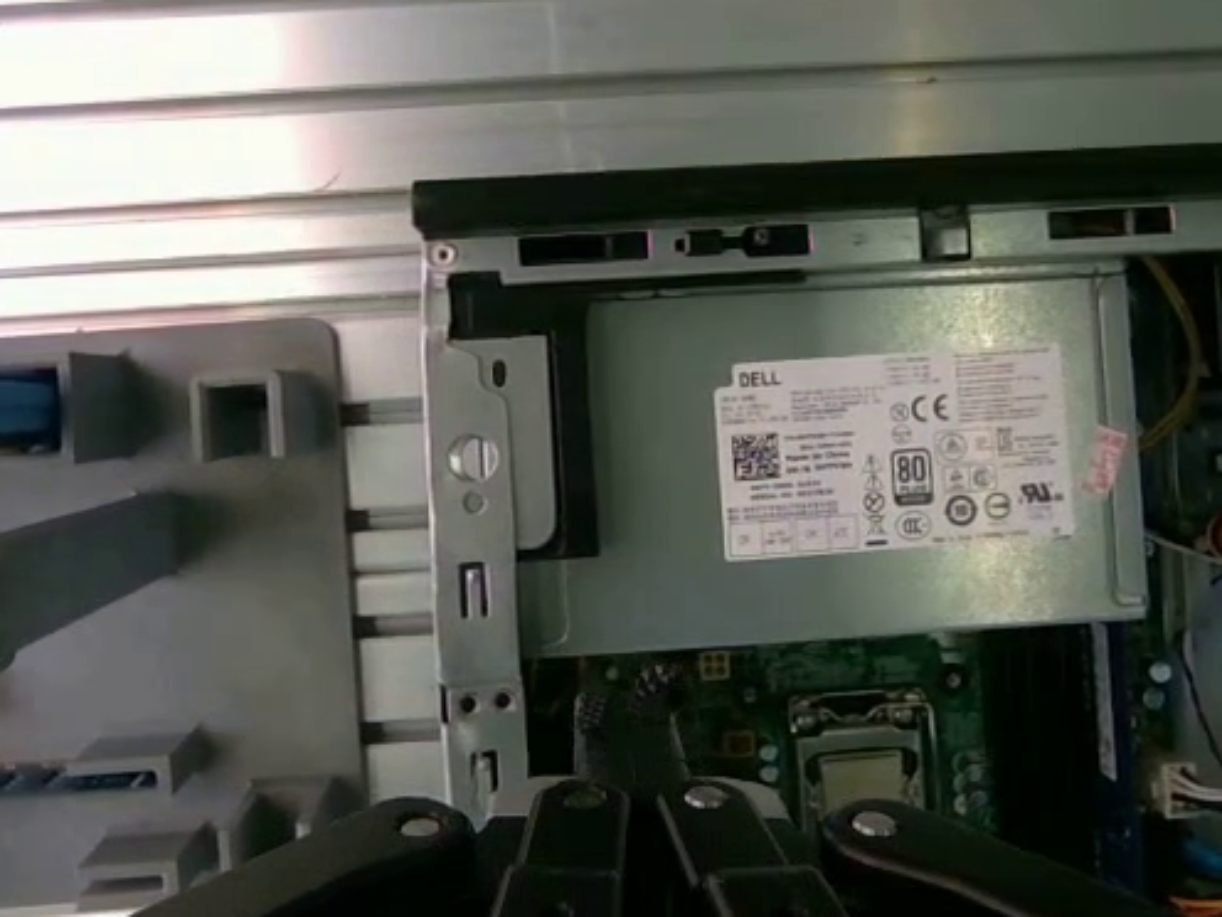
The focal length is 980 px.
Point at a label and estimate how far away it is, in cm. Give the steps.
Position in the image: (870, 449)
Edge pixels: (721, 463), (1065, 439)
Size in pixels = √((1065 - 721)² + (463 - 439)²) = 345 px
Physical size ≈ 7.6 cm
Distance from the camera = focal length × physical size / size in pixels = 980 × 7.6 / 345 = 21.6 cm
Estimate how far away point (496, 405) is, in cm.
19.7
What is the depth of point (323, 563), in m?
0.359
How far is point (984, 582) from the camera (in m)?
0.211
